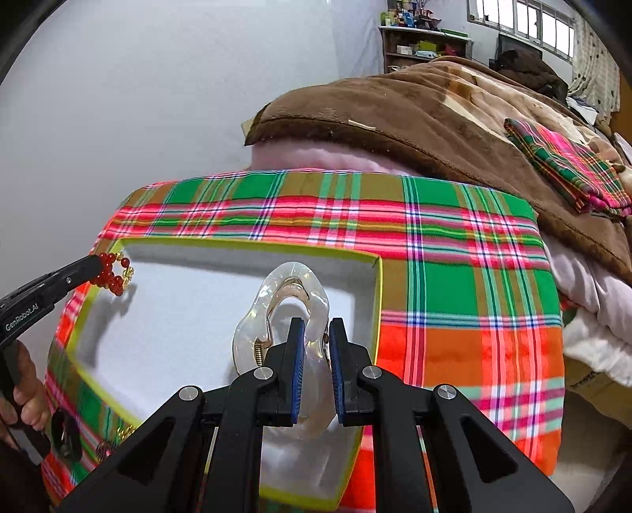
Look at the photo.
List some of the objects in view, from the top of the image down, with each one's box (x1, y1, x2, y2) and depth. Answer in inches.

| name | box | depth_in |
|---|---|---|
| brown blanket | [246, 57, 632, 285] | 13.0 |
| plaid tablecloth | [43, 170, 564, 511] | 5.9 |
| white shallow box | [68, 238, 382, 510] | 6.9 |

